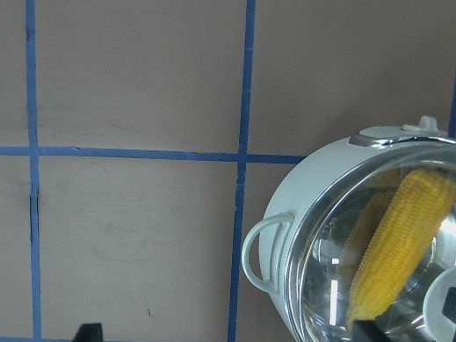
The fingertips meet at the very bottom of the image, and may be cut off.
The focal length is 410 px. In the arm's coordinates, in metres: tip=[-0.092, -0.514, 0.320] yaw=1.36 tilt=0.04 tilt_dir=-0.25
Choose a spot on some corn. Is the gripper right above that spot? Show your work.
Corn: at (424, 197)
Where the gripper would land: (203, 194)
Gap right in the image ≈ 0.209 m
Gap up in the image ≈ 0.010 m
Image right, in the arm's axes = (cos(yaw), sin(yaw)) = (cos(1.36), sin(1.36)) = (0.209, 0.978)
Image up, in the arm's axes = (-sin(yaw), cos(yaw)) = (-0.978, 0.209)
Move = gap right × image right + gap up × image up = 0.209 × (0.209, 0.978) + 0.010 × (-0.978, 0.209) = (0.034, 0.206) m
Target = tip + move = (-0.092, -0.514) + (0.034, 0.206) = (-0.058, -0.308) m
Length of the move = √(0.034² + 0.206²) = 0.209 m
Lined up (within 0.02 m)? 0.209 ≥ 0.02, so no
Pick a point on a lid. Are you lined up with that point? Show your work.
Lid: at (339, 227)
Where the gripper would land: (203, 194)
Gap right in the image ≈ 0.149 m
Gap up in the image ≈ -0.033 m
Image right, in the arm's axes = (cos(yaw), sin(yaw)) = (cos(1.36), sin(1.36)) = (0.209, 0.978)
Image up, in the arm's axes = (-sin(yaw), cos(yaw)) = (-0.978, 0.209)
Move = gap right × image right + gap up × image up = 0.149 × (0.209, 0.978) + (-0.033) × (-0.978, 0.209) = (0.063, 0.139) m
Target = tip + move = (-0.092, -0.514) + (0.063, 0.139) = (-0.029, -0.375) m
Length of the move = √(0.063² + 0.139²) = 0.153 m
Lined up (within 0.02 m)? 0.153 ≥ 0.02, so no
